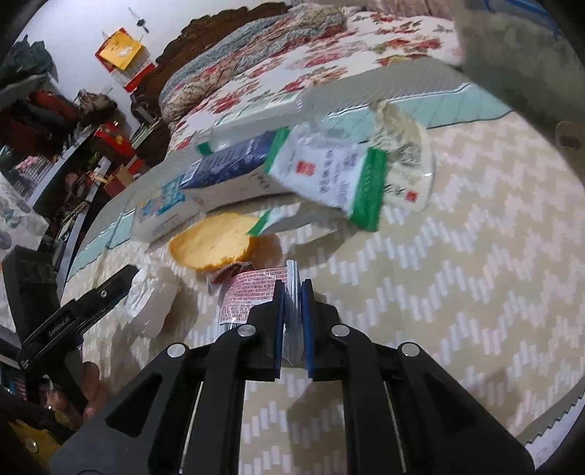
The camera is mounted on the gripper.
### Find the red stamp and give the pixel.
No red stamp visible

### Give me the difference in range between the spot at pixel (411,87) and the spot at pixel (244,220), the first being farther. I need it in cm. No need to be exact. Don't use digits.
Six centimetres

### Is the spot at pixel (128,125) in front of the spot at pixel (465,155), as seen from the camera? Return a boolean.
False

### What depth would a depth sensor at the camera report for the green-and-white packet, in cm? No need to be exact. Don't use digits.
Sixteen centimetres

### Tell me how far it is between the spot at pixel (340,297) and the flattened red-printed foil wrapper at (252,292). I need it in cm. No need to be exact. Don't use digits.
Six centimetres

